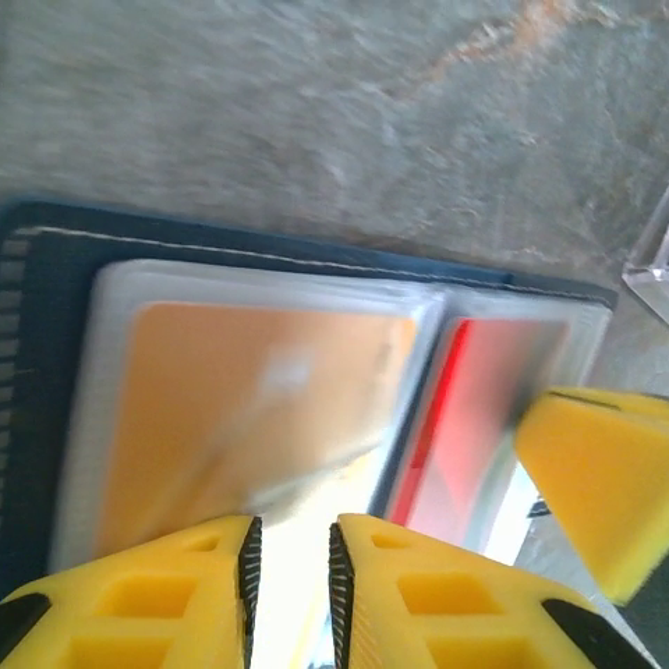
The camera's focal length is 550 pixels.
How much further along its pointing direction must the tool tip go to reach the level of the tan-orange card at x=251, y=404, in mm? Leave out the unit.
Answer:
6
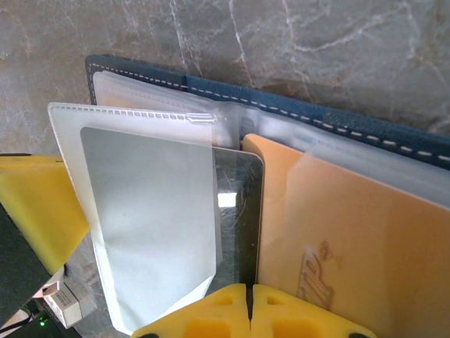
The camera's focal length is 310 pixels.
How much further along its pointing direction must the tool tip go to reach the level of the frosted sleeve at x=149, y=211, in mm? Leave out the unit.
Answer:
10
